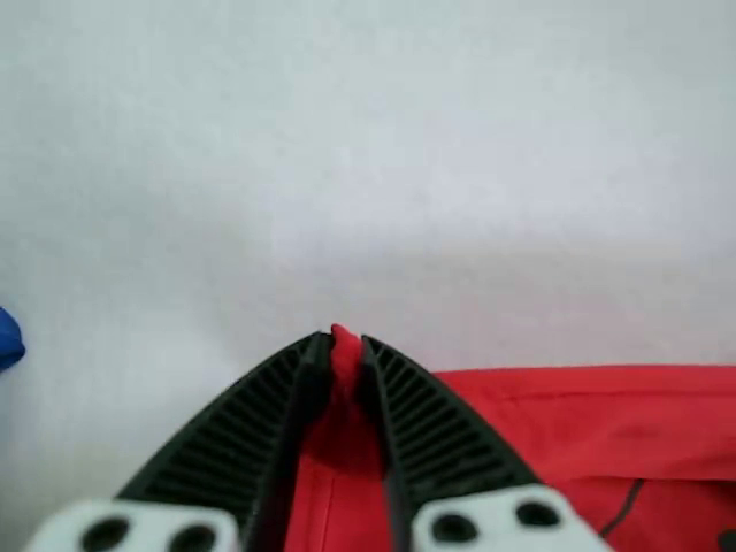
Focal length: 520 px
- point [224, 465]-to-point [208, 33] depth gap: 10 cm
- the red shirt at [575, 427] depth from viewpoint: 17 cm
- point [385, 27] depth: 19 cm
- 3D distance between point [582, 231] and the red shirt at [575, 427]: 7 cm
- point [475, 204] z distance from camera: 19 cm
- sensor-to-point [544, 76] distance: 19 cm
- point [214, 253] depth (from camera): 18 cm
